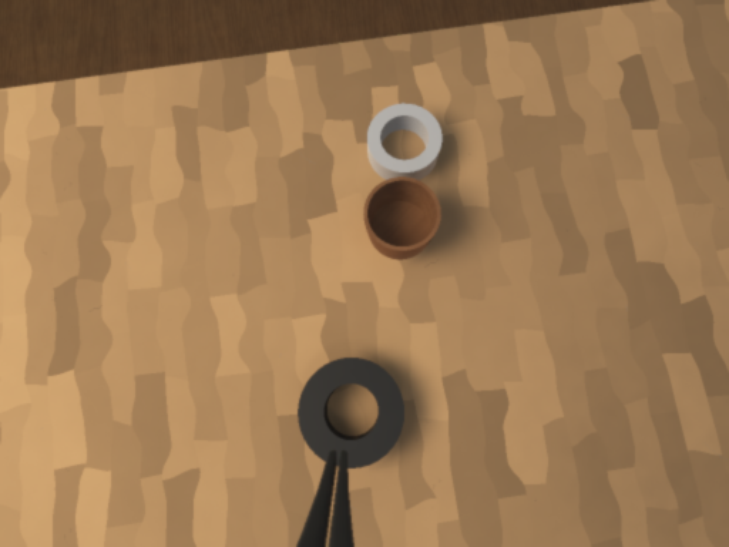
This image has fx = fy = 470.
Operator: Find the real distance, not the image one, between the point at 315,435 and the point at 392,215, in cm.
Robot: ~15 centimetres.
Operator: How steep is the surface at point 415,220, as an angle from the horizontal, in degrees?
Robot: ~0 deg.
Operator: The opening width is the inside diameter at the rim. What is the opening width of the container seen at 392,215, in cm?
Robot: ~4 centimetres.
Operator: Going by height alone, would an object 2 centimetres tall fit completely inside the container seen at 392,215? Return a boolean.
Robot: True
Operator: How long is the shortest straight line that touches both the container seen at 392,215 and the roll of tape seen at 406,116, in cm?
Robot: ~1 centimetre.
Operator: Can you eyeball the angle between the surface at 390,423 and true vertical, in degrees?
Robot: ~90 deg.
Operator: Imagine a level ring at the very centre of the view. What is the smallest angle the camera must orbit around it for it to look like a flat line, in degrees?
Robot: ~78 deg.
